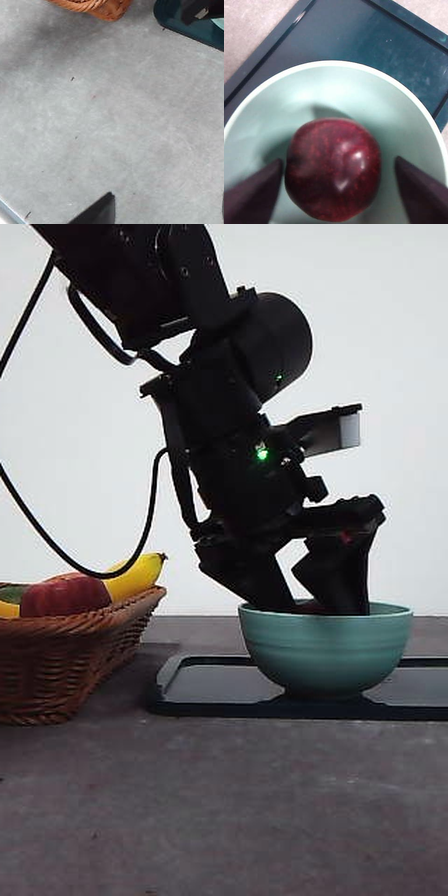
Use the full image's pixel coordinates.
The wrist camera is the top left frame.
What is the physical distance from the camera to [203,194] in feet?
0.921

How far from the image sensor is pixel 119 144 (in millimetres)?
340

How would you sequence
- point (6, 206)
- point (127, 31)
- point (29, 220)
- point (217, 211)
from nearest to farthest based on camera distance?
point (217, 211) < point (29, 220) < point (6, 206) < point (127, 31)

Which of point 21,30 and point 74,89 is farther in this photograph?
point 21,30

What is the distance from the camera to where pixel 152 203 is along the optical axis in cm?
29.9

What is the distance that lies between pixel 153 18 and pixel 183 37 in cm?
5.0

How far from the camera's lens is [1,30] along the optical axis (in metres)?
0.507

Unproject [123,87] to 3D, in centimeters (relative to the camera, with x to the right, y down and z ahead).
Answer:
(1.3, -2.7, 36.9)

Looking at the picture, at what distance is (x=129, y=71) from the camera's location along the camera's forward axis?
14.76 inches

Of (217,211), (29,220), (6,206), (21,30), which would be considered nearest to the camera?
(217,211)

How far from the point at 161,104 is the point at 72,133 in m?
0.104

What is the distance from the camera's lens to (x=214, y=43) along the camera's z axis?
1.093ft

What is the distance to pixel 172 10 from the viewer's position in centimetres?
37.9

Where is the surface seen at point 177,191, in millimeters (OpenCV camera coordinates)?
(59, 72, 292)

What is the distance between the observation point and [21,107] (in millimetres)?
425

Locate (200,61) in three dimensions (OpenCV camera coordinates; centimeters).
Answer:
(9.1, -5.3, 33.8)

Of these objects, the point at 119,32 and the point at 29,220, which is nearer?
the point at 29,220

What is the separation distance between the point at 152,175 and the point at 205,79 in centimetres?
11.0

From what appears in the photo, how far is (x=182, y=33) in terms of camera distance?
0.361 meters

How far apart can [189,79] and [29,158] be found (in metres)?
0.196

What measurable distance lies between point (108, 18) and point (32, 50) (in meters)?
0.115

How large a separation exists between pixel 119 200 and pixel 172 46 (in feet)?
0.567

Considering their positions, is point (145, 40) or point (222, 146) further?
point (145, 40)
